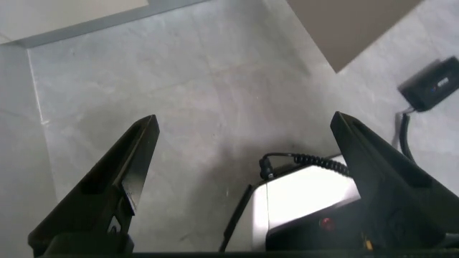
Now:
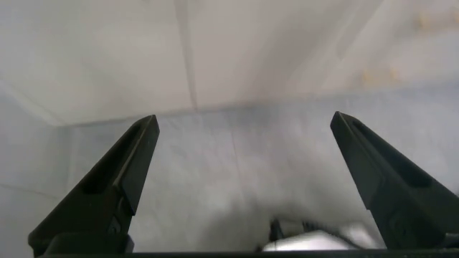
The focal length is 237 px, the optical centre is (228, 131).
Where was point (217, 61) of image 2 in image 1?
out of view
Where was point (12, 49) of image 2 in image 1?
out of view
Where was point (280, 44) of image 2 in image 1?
out of view
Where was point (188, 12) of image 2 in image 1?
out of view
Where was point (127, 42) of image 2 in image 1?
out of view
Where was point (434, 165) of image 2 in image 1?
[415, 37]
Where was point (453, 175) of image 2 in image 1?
[434, 44]
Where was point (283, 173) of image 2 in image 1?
[257, 65]
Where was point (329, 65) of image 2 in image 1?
out of view
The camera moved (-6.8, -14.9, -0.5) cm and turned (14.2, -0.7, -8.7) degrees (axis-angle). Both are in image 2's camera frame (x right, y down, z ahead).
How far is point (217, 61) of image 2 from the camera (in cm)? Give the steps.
In image 1: out of view, so can't triangulate
Estimated depth ≈ 48.5 cm
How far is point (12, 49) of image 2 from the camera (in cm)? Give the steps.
In image 1: out of view, so can't triangulate
Estimated depth ≈ 37.5 cm
